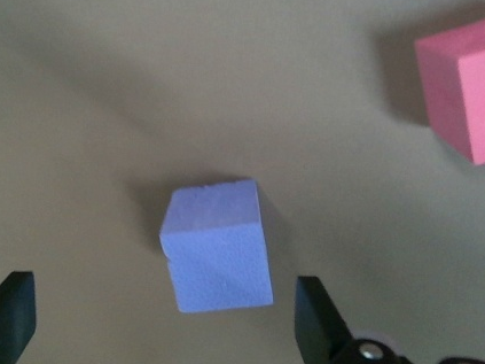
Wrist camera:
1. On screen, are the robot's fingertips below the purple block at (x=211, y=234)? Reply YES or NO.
YES.
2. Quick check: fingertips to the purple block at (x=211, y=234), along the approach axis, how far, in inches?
Estimated 4 inches.
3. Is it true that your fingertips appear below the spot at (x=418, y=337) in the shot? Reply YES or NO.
NO.
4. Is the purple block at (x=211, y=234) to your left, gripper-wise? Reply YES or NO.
NO
